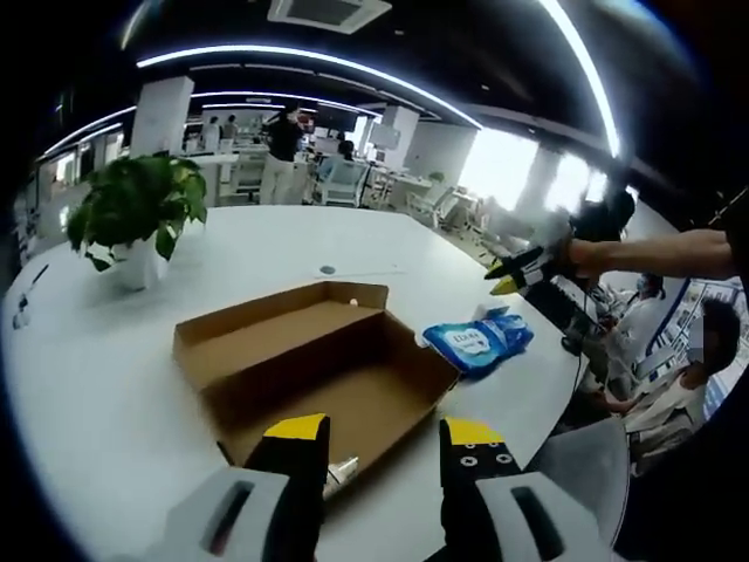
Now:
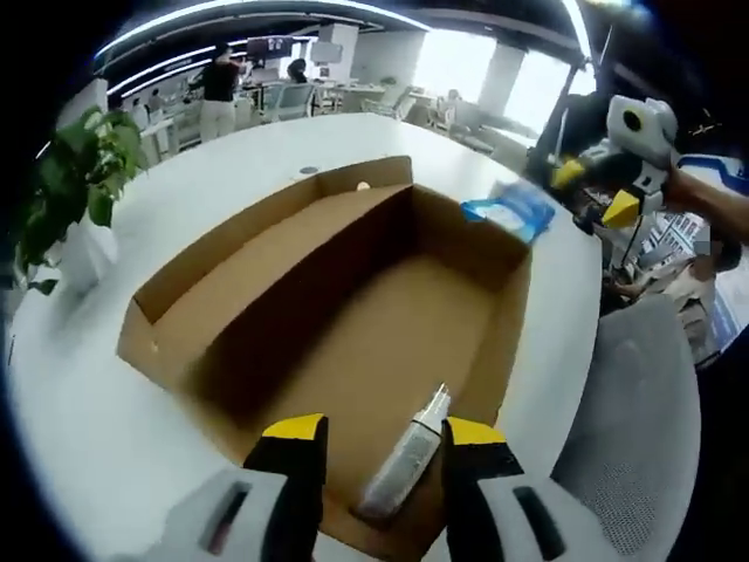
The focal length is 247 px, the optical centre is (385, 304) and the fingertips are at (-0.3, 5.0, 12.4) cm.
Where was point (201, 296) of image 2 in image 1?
[225, 344]
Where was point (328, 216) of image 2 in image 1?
[325, 317]
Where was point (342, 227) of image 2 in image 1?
[331, 331]
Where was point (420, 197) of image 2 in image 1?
[388, 322]
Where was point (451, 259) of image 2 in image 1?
[404, 372]
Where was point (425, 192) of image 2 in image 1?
[392, 319]
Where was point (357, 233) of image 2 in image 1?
[340, 337]
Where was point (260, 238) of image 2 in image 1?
[276, 319]
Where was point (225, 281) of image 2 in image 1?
[243, 341]
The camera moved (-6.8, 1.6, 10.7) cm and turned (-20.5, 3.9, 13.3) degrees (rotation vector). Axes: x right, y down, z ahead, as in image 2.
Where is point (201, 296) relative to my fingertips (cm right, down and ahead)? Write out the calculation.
In image 1: (225, 344)
Lens distortion: too large to triangulate
Depth by eye ≈ 17.1 cm
Right of the camera ≈ -16.0 cm
Down from the camera ≈ -0.7 cm
From the fingertips = (right, down, depth) − fingertips = (-16.0, -0.7, 17.1) − (-0.3, 5.0, 12.4) = (-15.7, -5.7, 4.7) cm
Between the fingers? no
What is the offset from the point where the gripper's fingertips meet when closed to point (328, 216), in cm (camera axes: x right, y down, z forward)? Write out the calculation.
In image 1: (325, 317)
Lens distortion: too large to triangulate
Depth by eye ≈ 23.7 cm
Right of the camera ≈ -5.9 cm
Down from the camera ≈ -9.1 cm
From the fingertips = (right, down, depth) − fingertips = (-5.9, -9.1, 23.7) − (-0.3, 5.0, 12.4) = (-5.6, -14.1, 11.3) cm
Between the fingers? no
